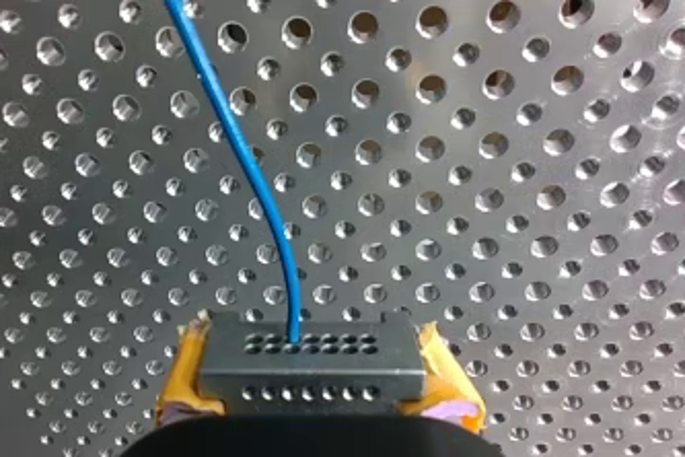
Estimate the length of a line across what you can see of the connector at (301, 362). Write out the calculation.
Actual span ≈ 4.1 cm
Edge pixels: (202, 362), (422, 362)
Apparent span = 422 - 202 = 220 px
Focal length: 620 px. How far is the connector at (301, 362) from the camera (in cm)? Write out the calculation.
Depth = focal length * actual span / apparent span = 620 * 4.1 / 220 = 11.6 cm
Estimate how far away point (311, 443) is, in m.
0.080
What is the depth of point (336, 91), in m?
0.198
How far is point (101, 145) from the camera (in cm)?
21.7
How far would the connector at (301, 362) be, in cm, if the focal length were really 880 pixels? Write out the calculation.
Depth = focal length * actual span / apparent span = 880 * 4.1 / 220 = 16.4 cm
